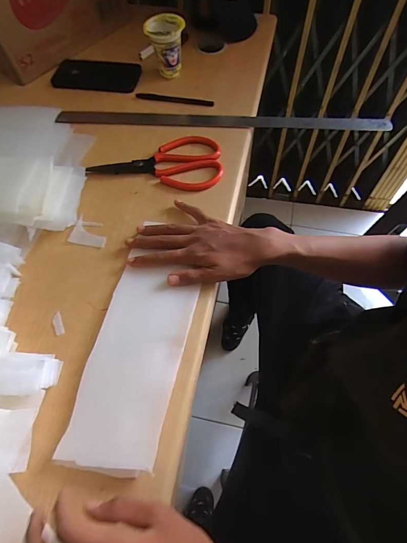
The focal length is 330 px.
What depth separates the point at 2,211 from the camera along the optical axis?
0.422 meters

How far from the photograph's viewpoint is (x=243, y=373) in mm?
1085

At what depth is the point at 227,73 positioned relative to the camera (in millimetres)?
649

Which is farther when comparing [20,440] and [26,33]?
[26,33]

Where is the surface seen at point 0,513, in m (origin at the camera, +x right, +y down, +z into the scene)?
(-0.186, 0.221, 0.300)

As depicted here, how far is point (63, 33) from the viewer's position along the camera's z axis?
2.079 ft

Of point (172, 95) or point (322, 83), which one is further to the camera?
point (322, 83)

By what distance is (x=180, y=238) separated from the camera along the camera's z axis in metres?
0.430

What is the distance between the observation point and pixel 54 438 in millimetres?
345

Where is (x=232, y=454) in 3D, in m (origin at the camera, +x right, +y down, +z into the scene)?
(0.087, 0.551, 0.991)

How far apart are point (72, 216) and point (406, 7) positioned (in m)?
0.962

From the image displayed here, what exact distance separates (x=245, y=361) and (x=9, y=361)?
0.872 metres

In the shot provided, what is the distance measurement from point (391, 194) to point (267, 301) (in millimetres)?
909

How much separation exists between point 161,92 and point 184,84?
46 mm

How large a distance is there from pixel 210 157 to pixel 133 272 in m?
0.229

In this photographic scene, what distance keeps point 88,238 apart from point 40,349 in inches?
6.32

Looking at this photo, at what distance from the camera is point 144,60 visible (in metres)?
0.639

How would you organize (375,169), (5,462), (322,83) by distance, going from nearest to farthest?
1. (5,462)
2. (322,83)
3. (375,169)

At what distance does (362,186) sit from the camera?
131.9cm

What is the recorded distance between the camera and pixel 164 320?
39.7 centimetres

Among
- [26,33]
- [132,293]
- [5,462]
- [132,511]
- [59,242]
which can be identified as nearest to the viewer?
[132,511]

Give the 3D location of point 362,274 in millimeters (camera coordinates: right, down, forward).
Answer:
(208, 4, 430)

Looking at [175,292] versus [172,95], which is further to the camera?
[172,95]
